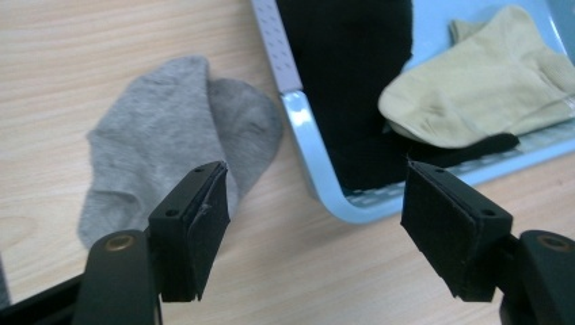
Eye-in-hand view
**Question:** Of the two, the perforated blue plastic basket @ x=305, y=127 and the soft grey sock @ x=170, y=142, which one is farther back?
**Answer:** soft grey sock

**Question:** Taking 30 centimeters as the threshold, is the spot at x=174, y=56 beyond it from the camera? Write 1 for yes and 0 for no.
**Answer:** 0

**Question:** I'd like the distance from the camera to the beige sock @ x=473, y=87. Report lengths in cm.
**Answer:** 23.2

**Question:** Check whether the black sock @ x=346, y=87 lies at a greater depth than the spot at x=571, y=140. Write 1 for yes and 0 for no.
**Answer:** 1

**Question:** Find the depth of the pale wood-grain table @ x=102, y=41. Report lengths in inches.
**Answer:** 7.9

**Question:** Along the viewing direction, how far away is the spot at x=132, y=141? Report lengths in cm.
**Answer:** 18.1

